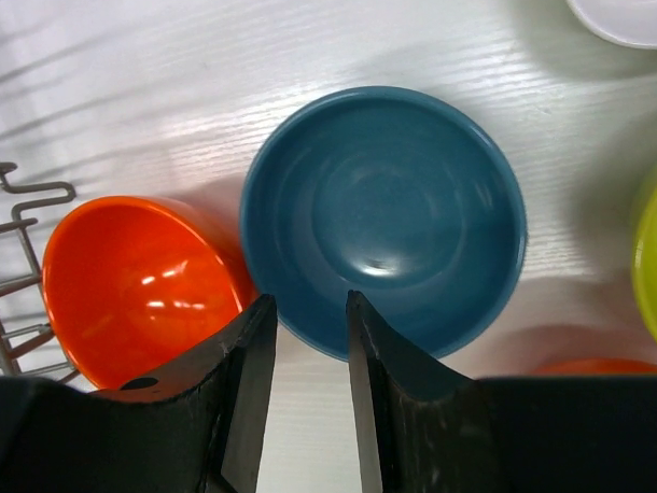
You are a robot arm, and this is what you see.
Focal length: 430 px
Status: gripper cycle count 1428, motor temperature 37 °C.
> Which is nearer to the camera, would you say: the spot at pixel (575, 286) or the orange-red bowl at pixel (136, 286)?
the spot at pixel (575, 286)
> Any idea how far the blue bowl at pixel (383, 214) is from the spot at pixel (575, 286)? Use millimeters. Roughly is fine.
95 millimeters
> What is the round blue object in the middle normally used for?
It is normally used for holding or serving food.
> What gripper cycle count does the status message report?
The reported gripper cycle count is 1428.
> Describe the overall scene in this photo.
A black two-fingered gripper reaches in from the bottom edge over a pale surface with a wood-grain look. A blue bowl sits in the middle with a tilted orange-red bowl to its left, next to part of a metal wire rack. Parts of white, yellow-green and orange items show along the right side.
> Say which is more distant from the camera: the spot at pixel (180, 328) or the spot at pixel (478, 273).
the spot at pixel (180, 328)
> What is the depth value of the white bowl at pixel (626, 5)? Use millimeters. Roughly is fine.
160 millimeters
